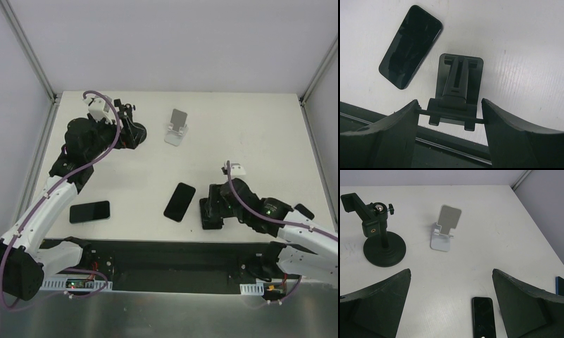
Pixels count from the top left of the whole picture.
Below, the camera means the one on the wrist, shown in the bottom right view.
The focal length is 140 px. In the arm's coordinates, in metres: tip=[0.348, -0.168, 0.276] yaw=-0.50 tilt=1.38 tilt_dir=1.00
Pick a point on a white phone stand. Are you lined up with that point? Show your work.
White phone stand: pixel (445, 227)
Where the gripper would land if it went straight down: (418, 305)
Gap right in the picture ≈ 0.049 m
Gap up in the picture ≈ 0.224 m
Picture right, in the arm's axes = (cos(yaw), sin(yaw)) = (cos(-0.50), sin(-0.50)) = (0.878, -0.479)
Picture up, in the arm's axes = (-sin(yaw), cos(yaw)) = (0.479, 0.878)
Move = gap right × picture right + gap up × picture up = 0.049 × (0.878, -0.479) + 0.224 × (0.479, 0.878) = (0.150, 0.173) m
Goal = tip + move = (0.348, -0.168) + (0.150, 0.173) = (0.498, 0.005) m
Distance to move = √(0.150² + 0.173²) = 0.229 m
Lined up (within 0.02 m)? 0.229 ≥ 0.02, so no
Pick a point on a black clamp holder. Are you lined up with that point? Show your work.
Black clamp holder: pixel (383, 247)
Where the gripper would land if it went straight down: (418, 305)
Gap right in the picture ≈ -0.114 m
Gap up in the picture ≈ 0.143 m
Picture right, in the arm's axes = (cos(yaw), sin(yaw)) = (cos(-0.50), sin(-0.50)) = (0.878, -0.479)
Picture up, in the arm's axes = (-sin(yaw), cos(yaw)) = (0.479, 0.878)
Move = gap right × picture right + gap up × picture up = -0.114 × (0.878, -0.479) + 0.143 × (0.479, 0.878) = (-0.032, 0.180) m
Goal = tip + move = (0.348, -0.168) + (-0.032, 0.180) = (0.316, 0.012) m
Distance to move = √((-0.032)² + 0.180²) = 0.183 m
Lined up (within 0.02 m)? 0.183 ≥ 0.02, so no
